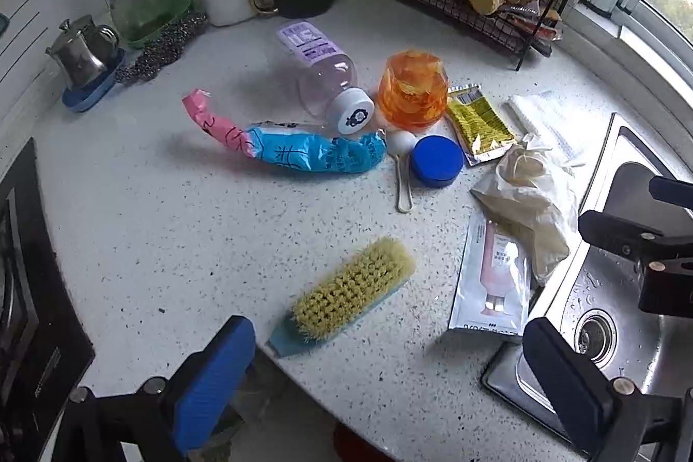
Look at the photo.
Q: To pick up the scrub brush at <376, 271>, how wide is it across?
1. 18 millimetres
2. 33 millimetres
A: 2
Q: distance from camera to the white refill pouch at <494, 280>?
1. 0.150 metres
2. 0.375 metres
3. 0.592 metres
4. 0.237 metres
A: 4
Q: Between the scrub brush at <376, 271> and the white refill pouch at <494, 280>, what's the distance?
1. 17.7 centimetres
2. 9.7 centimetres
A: 2
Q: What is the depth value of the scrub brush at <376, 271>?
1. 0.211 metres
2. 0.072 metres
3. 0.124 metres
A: 1
